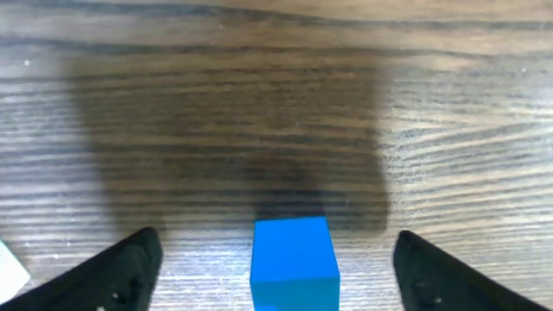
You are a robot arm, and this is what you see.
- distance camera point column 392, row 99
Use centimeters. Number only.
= 8.4
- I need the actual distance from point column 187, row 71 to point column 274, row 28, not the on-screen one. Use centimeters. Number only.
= 2.6
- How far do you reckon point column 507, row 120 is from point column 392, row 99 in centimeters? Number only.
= 3.8
